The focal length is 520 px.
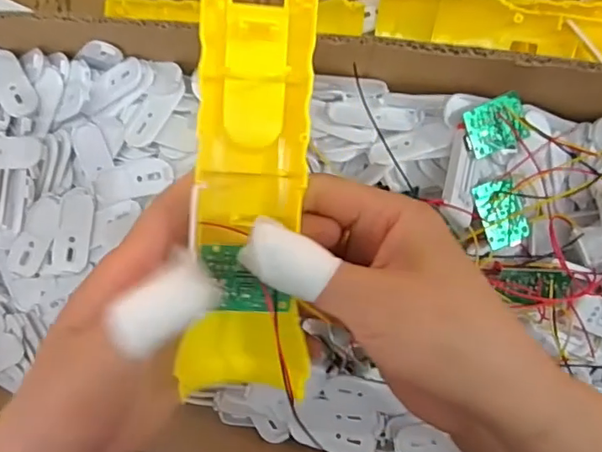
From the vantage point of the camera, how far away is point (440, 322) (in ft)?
0.584

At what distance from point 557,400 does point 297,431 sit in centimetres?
16.4

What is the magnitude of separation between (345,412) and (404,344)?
139 millimetres

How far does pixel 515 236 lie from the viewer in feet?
0.940

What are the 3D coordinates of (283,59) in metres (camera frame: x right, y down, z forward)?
(-0.007, -0.064, 0.207)

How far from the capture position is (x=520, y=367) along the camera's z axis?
0.182 metres

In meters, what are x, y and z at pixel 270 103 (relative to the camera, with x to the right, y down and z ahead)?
(-0.012, -0.048, 0.208)

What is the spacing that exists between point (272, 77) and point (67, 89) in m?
0.163

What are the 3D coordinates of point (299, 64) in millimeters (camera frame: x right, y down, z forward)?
(-1, -61, 203)

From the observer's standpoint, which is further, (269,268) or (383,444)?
(383,444)

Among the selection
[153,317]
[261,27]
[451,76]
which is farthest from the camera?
[451,76]

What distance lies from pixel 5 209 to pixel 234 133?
0.600ft

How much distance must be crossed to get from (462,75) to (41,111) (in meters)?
0.243

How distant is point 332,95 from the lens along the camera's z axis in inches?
12.20

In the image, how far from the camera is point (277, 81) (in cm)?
20.7

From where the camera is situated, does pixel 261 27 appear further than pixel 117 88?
No

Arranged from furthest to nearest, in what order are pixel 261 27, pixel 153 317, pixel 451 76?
pixel 451 76 > pixel 261 27 > pixel 153 317

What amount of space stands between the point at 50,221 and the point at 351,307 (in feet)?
0.694

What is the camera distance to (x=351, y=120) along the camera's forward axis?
0.298 metres

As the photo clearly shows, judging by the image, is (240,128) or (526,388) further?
(240,128)

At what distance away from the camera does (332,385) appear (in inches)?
12.01

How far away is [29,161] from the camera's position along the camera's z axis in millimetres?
304

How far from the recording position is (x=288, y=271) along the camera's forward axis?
0.187 metres
